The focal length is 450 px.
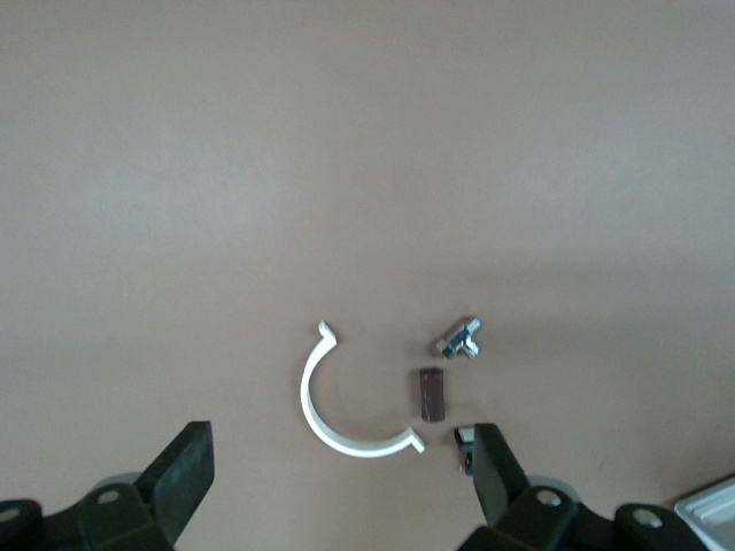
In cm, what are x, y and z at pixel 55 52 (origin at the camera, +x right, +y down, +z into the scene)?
(-35.4, -25.6, 49.5)

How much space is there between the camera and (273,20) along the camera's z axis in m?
0.501

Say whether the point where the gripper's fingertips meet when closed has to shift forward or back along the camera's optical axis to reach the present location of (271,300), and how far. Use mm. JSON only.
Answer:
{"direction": "forward", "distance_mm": 376}

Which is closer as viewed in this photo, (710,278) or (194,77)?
(194,77)

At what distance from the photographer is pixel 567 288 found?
0.553m

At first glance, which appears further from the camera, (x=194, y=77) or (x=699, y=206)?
(x=699, y=206)

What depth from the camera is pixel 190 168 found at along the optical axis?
517mm

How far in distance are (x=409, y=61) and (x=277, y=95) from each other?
158 millimetres

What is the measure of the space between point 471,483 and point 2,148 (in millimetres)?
696

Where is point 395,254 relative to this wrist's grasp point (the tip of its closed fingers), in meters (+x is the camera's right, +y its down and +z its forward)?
(0.040, -0.094, 0.375)

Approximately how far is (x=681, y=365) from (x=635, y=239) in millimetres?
179

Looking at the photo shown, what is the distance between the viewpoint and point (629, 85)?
0.526 meters

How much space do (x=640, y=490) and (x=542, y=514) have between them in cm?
63.1

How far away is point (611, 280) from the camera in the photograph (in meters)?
0.554

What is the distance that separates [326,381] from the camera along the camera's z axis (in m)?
0.555

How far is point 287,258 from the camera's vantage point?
1.754 ft

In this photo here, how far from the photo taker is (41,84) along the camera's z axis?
1.637 feet

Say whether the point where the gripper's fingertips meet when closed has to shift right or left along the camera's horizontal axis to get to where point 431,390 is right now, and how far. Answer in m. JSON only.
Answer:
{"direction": "right", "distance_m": 0.084}

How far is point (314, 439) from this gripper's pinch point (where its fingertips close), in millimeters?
426

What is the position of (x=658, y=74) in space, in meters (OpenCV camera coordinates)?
(0.343, -0.246, 0.526)

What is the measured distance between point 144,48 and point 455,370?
1.724ft

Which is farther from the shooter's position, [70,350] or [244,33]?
[70,350]

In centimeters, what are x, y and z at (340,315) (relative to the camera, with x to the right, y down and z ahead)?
(-3.7, 4.2, 54.5)

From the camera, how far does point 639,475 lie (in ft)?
1.928

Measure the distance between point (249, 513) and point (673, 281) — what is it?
24.29 inches
